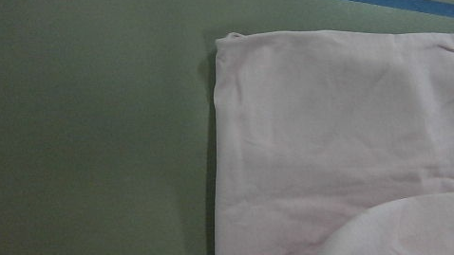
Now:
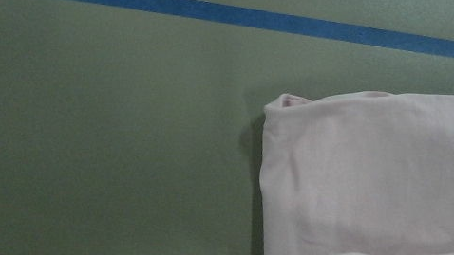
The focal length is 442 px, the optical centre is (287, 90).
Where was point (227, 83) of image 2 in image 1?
[190, 22]
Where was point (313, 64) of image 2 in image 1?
[261, 8]
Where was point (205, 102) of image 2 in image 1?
[172, 37]
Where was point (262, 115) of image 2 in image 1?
[215, 47]
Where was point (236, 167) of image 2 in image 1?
[198, 87]
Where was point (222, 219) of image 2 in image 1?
[186, 127]
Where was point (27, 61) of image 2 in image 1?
[27, 2]
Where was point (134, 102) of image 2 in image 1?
[114, 36]
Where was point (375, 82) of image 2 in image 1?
[311, 23]
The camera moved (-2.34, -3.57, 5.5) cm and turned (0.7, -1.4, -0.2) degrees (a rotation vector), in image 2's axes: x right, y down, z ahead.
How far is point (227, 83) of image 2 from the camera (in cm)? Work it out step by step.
Same point in image 1: (190, 22)
Lens distortion: small
With the camera's turn undone = (190, 22) rotated by (-0.7, 1.4, 0.2) degrees = (202, 28)
Parallax in y = 28 - 83 = -55 px
Pixels from centre = 28 - 90 = -62 px
Depth = (focal length · move down - pixels from centre · move ahead) / parallax = (442 · (-3.57) - (-62) · 5.5) / (-55) = (-1577.94 - (-341)) / (-55) = -1236.94 / (-55) = 22.5 cm
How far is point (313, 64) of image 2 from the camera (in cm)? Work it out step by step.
Same point in image 1: (261, 8)
Lens distortion: small
With the camera's turn undone = (261, 8) rotated by (-0.7, 1.4, 0.2) degrees = (272, 14)
Parallax in y = 14 - 64 = -50 px
Pixels from centre = 14 - 90 = -76 px
Depth = (focal length · move down - pixels from centre · move ahead) / parallax = (442 · (-3.57) - (-76) · 5.5) / (-50) = (-1577.94 - (-418)) / (-50) = -1159.94 / (-50) = 23.2 cm
